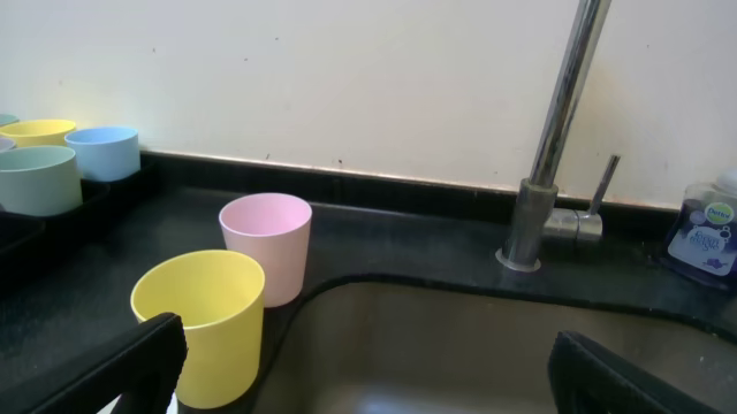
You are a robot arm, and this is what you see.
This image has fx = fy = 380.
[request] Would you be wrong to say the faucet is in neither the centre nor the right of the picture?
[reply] Yes.
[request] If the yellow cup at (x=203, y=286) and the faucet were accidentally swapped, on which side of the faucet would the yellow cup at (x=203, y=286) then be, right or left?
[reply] Right.
